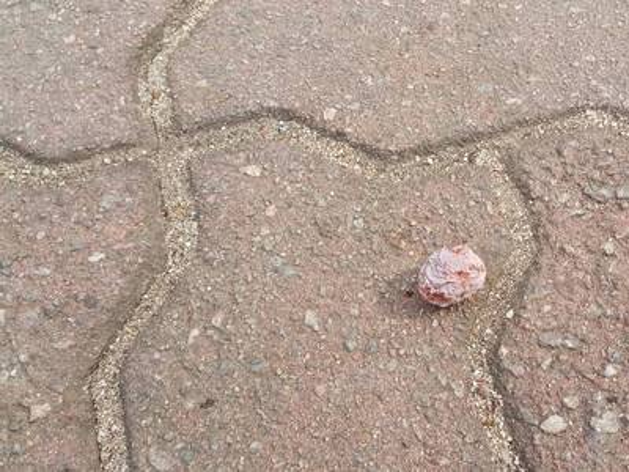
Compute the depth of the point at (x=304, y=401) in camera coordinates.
about 44.3 centimetres
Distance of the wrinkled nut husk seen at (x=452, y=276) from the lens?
about 45.0 centimetres
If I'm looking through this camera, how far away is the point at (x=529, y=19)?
about 53.5 centimetres
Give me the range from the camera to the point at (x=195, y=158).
about 49.1 centimetres
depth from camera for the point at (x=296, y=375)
about 44.8 centimetres
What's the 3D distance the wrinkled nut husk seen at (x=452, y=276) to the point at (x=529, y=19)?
about 13.3 centimetres
